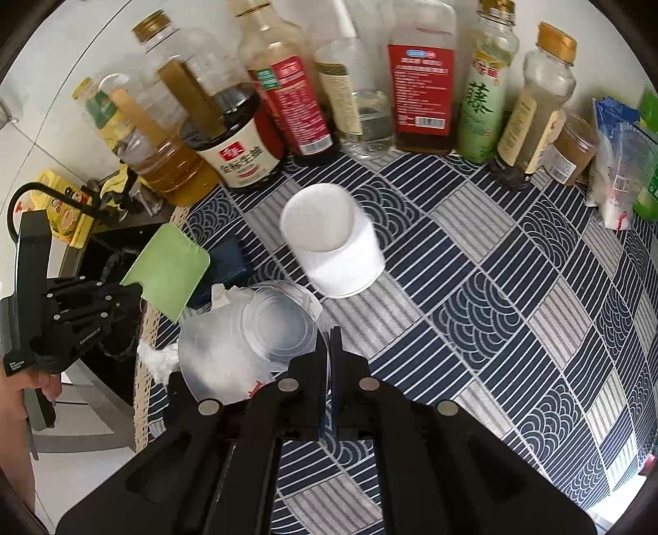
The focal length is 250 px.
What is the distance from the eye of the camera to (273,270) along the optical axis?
261 mm

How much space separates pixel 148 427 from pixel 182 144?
0.381 meters

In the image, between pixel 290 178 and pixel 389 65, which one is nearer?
pixel 389 65

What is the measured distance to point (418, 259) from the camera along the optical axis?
0.227 m

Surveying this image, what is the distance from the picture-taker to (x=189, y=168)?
0.277 m

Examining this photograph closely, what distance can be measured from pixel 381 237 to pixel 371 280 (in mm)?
46

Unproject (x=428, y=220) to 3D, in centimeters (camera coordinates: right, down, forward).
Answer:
(10.3, -5.3, 23.5)

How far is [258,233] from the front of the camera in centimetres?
28.1

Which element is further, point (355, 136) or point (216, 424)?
point (355, 136)

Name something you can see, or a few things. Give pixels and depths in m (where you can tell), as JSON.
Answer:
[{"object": "blue patterned tablecloth", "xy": [514, 264], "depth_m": 0.200}, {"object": "clear plastic cup", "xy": [251, 333]}]

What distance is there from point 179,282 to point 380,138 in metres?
0.264

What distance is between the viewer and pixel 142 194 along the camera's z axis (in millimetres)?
314

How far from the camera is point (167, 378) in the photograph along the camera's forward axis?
0.215m

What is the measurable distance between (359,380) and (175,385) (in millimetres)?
219

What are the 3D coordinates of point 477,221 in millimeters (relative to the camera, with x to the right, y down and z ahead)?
(156, -54, 222)

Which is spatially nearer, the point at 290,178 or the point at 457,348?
the point at 457,348

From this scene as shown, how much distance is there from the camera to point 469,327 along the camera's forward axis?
196 millimetres

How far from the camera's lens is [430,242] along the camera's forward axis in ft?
0.748
